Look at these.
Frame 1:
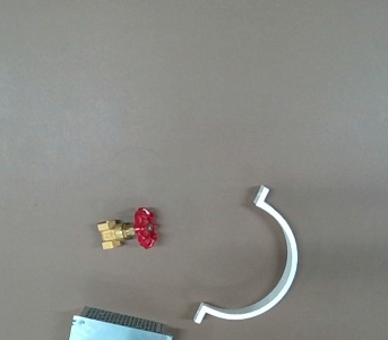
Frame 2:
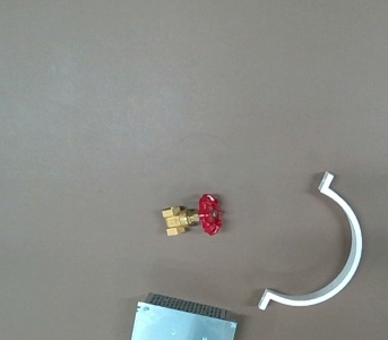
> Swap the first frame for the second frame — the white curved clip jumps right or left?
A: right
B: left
A
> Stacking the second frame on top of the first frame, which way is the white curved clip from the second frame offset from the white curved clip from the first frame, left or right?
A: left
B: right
B
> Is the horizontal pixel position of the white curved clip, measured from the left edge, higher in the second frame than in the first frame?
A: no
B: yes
B
